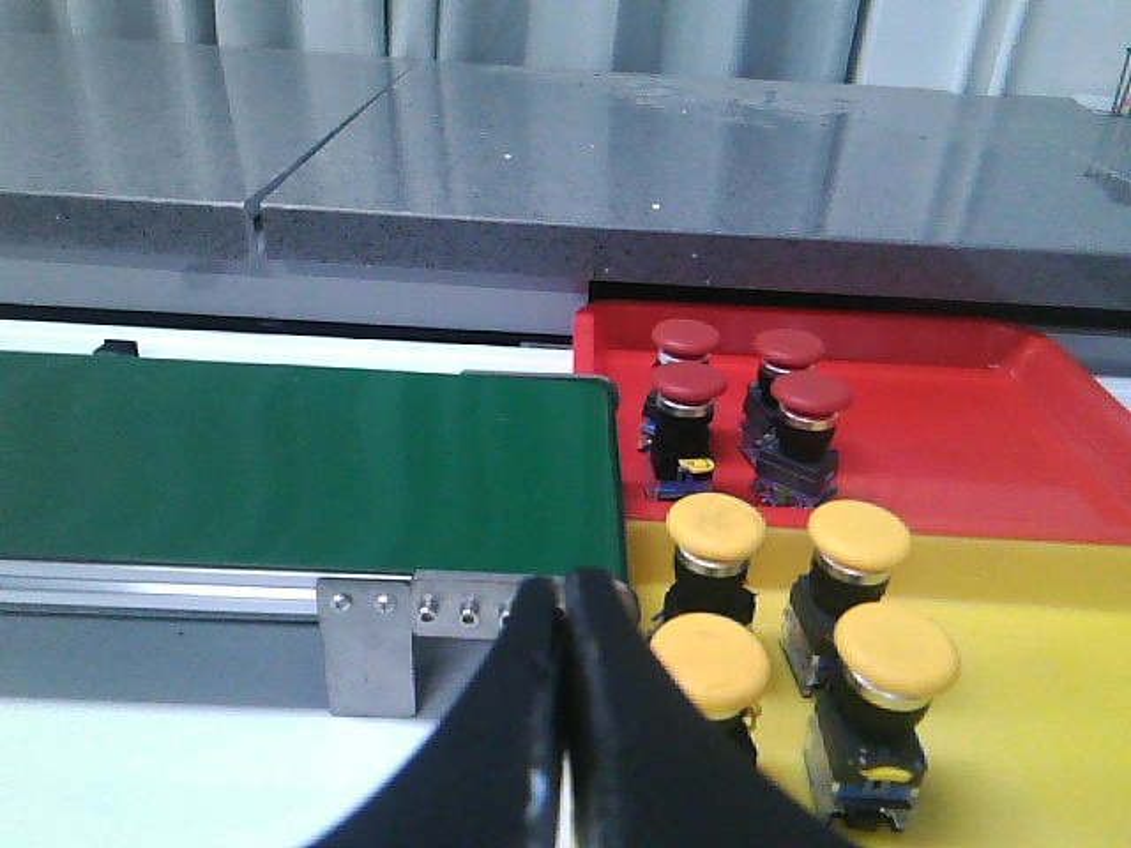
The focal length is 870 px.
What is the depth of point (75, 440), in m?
0.371
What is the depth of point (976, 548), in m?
0.403
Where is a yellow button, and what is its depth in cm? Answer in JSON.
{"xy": [716, 661], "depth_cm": 27.2}
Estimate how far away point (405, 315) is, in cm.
62.0
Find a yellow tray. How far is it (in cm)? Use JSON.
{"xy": [1027, 742], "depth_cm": 34.2}
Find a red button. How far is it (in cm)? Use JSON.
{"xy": [693, 384], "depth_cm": 42.6}
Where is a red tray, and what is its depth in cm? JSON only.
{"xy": [976, 431], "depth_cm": 54.6}
